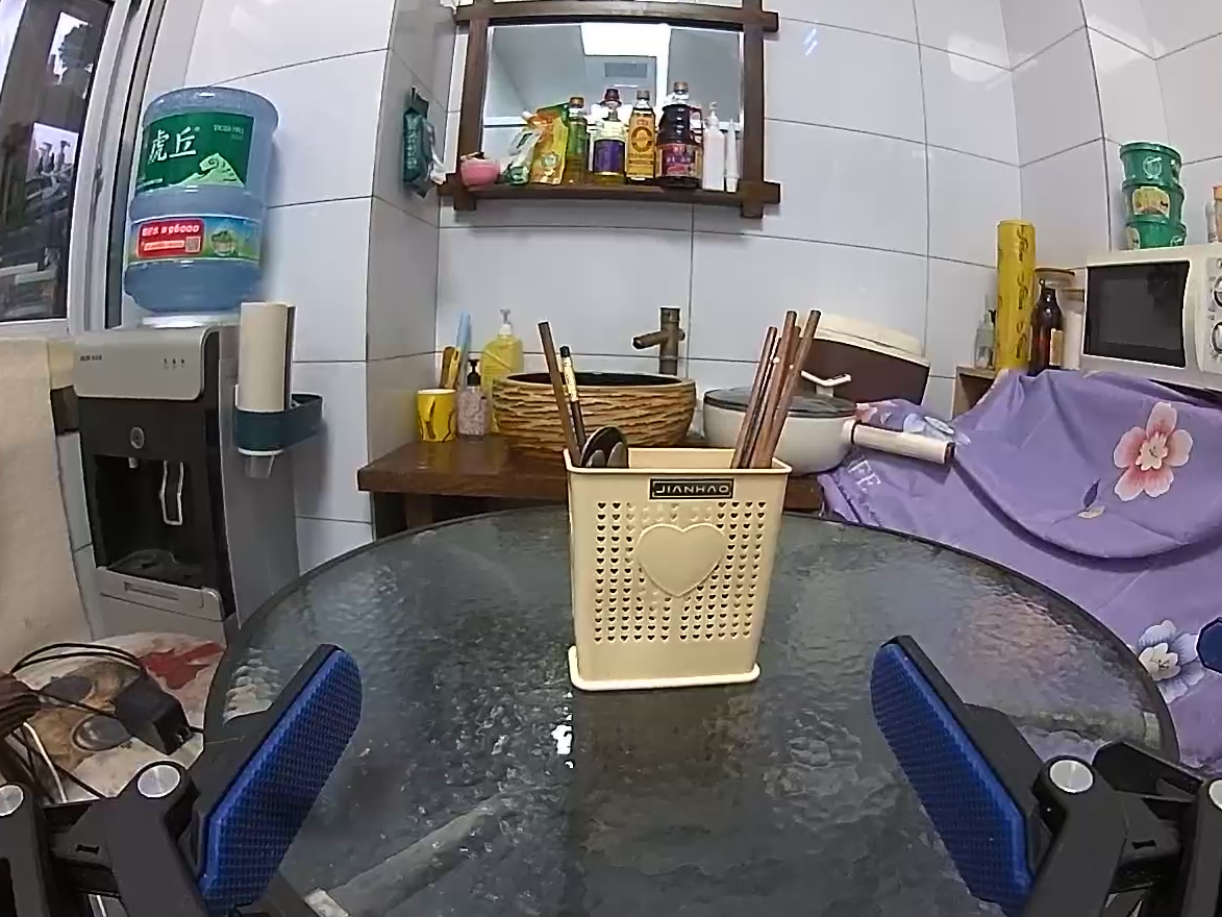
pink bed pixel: pink bed not found
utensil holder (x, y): column 677, row 569
